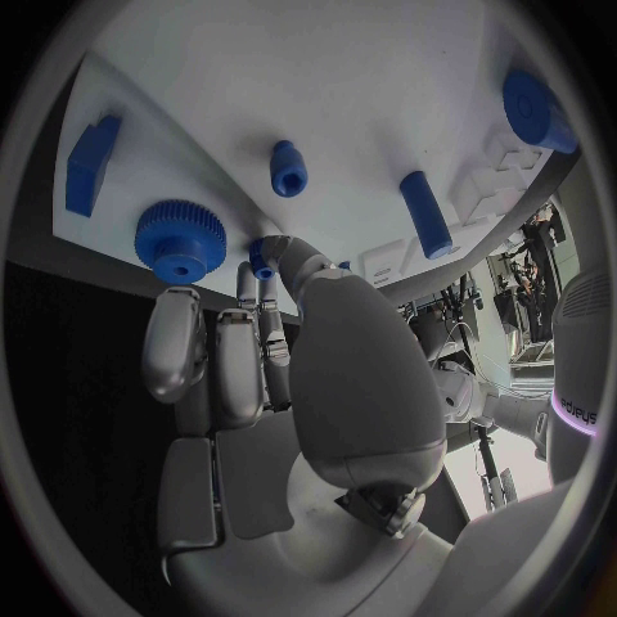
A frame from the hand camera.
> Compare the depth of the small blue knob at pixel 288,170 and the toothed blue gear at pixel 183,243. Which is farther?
toothed blue gear
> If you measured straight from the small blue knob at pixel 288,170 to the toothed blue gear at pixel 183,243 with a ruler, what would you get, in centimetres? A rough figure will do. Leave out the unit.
7
